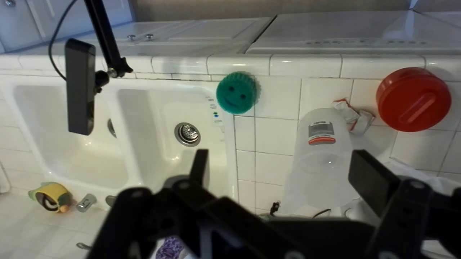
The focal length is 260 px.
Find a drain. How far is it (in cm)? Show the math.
Pixel: (186, 131)
Edges: (174, 134), (200, 134)
Span in the image = 200 − 174 = 26 px
Actual span ≈ 11.0 cm
Distance from the camera = focal length × actual span ÷ span in the image = 260 × 11.0 ÷ 26 = 110.0 cm
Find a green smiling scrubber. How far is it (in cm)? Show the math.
Pixel: (236, 91)
Edges: (236, 72), (236, 113)
Span in the image = 113 − 72 = 41 px
Actual span ≈ 10.2 cm
Distance from the camera = focal length × actual span ÷ span in the image = 260 × 10.2 ÷ 41 = 64.7 cm
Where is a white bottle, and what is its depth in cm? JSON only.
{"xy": [319, 188], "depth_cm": 55.4}
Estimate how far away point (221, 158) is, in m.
1.06
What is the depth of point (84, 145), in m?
1.22
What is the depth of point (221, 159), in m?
1.06
